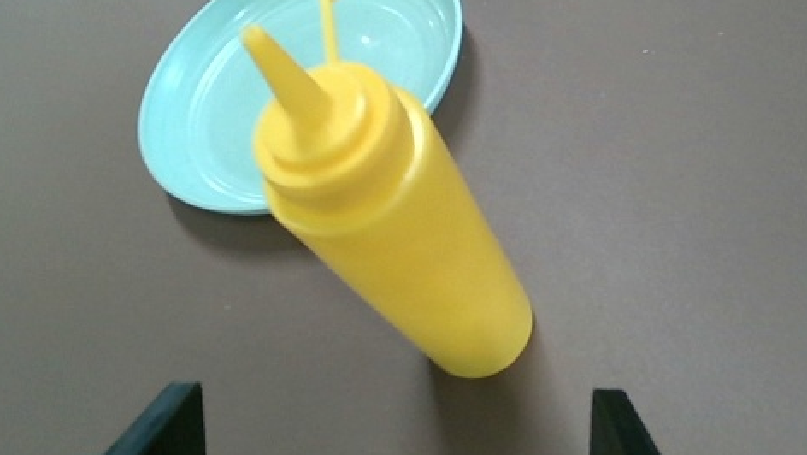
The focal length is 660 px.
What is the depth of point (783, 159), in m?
0.281
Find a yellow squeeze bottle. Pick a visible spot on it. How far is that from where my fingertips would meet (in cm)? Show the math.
Where the fingertips would meet: at (403, 403), depth ≈ 16.4 cm
Yellow squeeze bottle: at (365, 183), depth ≈ 15.3 cm
Ahead = object depth − fingertip depth = 15.3 − 16.4 = -1.1 cm
Right of the fingertips ≈ -0.8 cm
Down from the fingertips ≈ -5.5 cm
Total distance = √(ahead² + right² + down²) = √((-1.1)² + (-0.8)² + (-5.5)²) = 5.7 cm
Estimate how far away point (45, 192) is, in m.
0.415
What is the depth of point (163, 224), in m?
0.369
